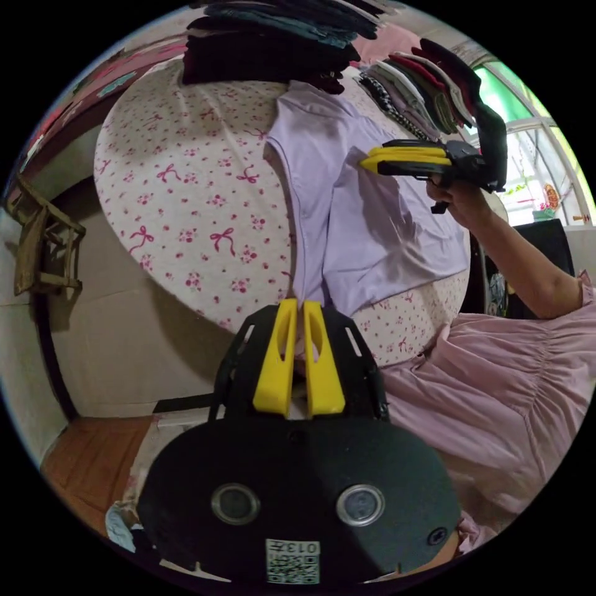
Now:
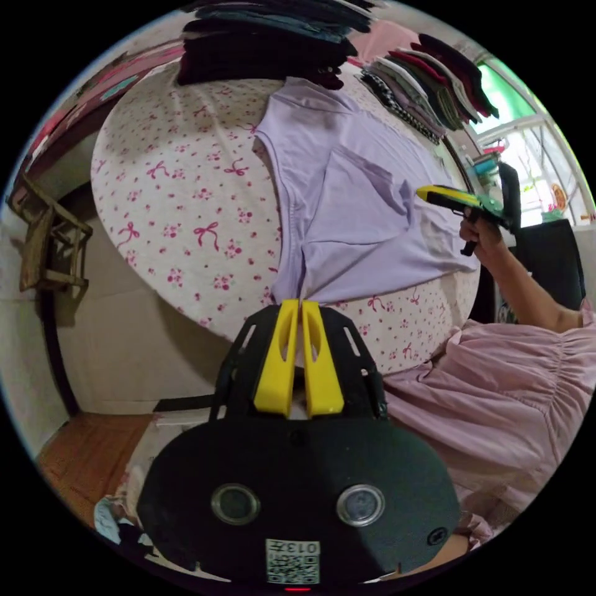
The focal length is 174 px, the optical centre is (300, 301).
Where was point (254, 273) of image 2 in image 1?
[268, 277]
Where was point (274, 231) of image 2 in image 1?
[285, 237]
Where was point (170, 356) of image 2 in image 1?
[167, 356]
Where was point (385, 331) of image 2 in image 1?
[383, 327]
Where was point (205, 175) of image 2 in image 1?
[217, 181]
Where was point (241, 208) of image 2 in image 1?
[254, 215]
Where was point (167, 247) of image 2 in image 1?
[184, 252]
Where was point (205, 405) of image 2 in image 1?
[204, 405]
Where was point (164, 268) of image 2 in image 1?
[182, 272]
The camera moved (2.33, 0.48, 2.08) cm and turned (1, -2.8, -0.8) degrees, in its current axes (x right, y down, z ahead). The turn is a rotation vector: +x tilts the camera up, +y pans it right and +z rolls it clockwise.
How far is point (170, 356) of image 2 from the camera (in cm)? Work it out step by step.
In image 1: (167, 356)
Lens distortion: too large to triangulate
Depth ≈ 82.6 cm
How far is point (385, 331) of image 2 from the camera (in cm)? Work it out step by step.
In image 1: (383, 327)
Lens distortion: too large to triangulate
Depth ≈ 25.5 cm
